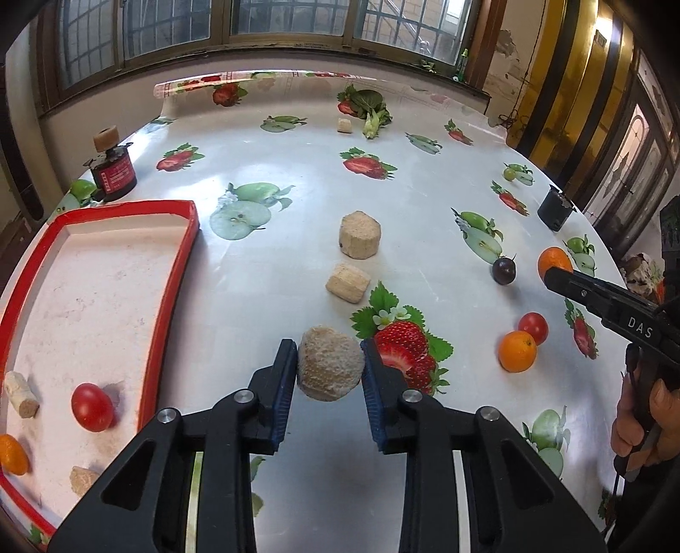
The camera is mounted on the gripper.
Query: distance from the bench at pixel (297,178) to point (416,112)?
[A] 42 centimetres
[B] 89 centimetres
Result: [A] 42 centimetres
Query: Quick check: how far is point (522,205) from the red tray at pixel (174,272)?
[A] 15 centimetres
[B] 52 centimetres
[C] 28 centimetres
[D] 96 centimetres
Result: [B] 52 centimetres
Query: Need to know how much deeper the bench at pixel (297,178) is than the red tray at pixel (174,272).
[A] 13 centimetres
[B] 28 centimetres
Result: [A] 13 centimetres
